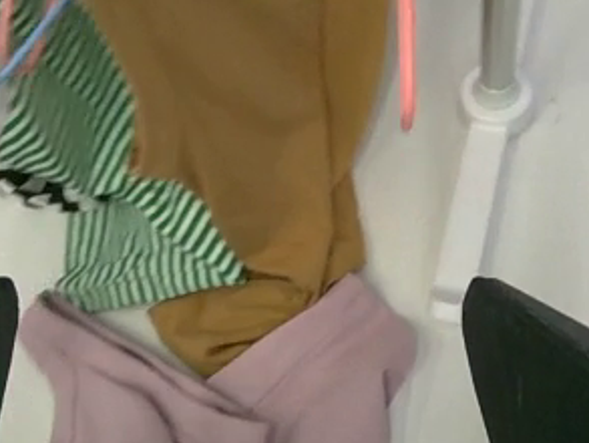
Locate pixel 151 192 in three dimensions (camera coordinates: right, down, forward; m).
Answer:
(-0.102, -0.021, 0.558)

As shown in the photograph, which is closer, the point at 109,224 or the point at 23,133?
the point at 23,133

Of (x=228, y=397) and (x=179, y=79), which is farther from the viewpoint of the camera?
(x=228, y=397)

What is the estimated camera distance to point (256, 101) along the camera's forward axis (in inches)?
20.02

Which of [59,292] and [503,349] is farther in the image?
[59,292]

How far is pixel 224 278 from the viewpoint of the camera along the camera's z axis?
570 millimetres

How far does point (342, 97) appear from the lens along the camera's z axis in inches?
23.39

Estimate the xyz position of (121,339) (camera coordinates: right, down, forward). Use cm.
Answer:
(-13.4, 9.1, 60.6)

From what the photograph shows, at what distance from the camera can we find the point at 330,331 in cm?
57.8

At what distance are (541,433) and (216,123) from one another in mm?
383

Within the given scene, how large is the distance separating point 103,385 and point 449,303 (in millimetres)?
264

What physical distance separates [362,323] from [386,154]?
14.3 centimetres

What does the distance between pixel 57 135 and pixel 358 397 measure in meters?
0.275

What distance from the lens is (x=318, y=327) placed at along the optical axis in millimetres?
575

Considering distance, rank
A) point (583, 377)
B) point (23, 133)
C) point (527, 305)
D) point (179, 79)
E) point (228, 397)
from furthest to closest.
point (228, 397) → point (23, 133) → point (179, 79) → point (527, 305) → point (583, 377)

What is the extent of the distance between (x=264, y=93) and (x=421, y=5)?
242 millimetres

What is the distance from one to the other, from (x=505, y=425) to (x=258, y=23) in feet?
1.288

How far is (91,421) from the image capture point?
1.934 ft

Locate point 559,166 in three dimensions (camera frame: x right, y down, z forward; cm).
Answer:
(20.2, -4.3, 61.3)

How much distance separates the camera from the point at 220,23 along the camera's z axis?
0.451 m

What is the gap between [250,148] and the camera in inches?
20.46

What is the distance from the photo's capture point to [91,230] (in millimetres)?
647

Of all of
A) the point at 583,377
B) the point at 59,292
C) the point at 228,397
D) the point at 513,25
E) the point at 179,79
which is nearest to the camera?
the point at 583,377
